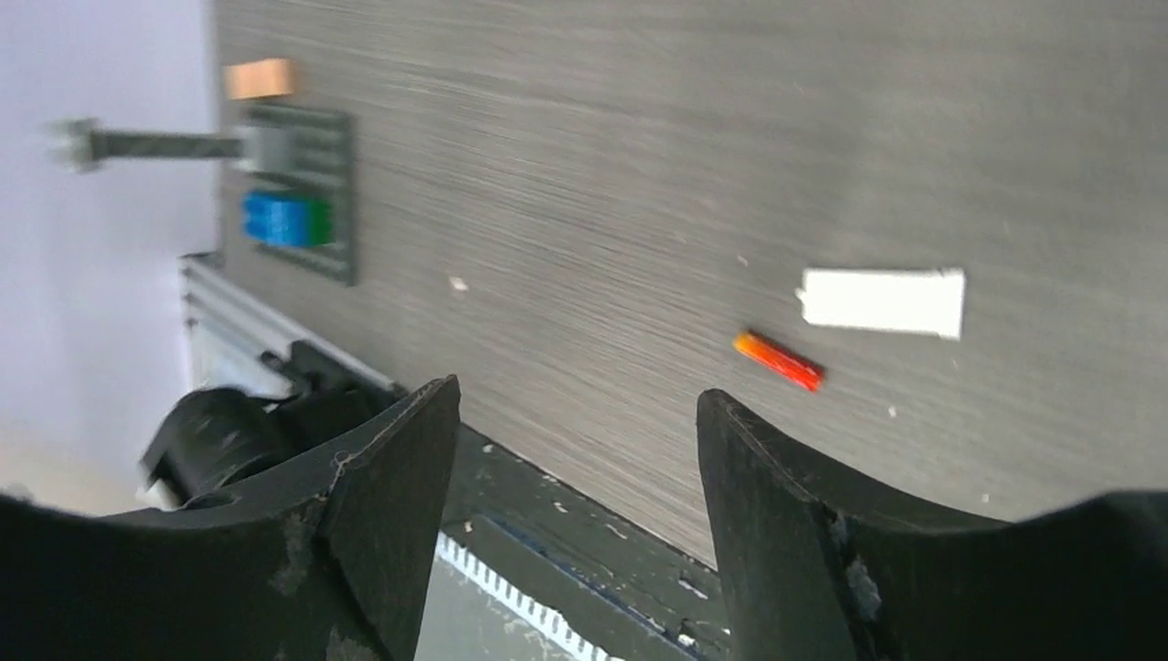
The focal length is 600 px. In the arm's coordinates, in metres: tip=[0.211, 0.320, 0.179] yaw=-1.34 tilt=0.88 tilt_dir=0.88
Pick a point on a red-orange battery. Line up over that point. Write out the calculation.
Red-orange battery: at (756, 347)
Going straight down, the gripper lands at: (787, 307)
Offset right in the picture ≈ -0.011 m
Offset up in the picture ≈ -0.020 m
Picture right, in the arm's axes = (cos(yaw), sin(yaw)) = (cos(-1.34), sin(-1.34)) = (0.229, -0.973)
Picture up, in the arm's axes = (-sin(yaw), cos(yaw)) = (0.973, 0.229)
Move = offset right * picture right + offset up * picture up = -0.011 * (0.229, -0.973) + (-0.020) * (0.973, 0.229) = (-0.022, 0.006) m
Goal = tip + move = (0.211, 0.320) + (-0.022, 0.006) = (0.189, 0.326) m
Distance to move = sqrt((-0.022)^2 + 0.006^2) = 0.023 m
Lined up already (within 0.02 m)? 0.023 >= 0.02, so no
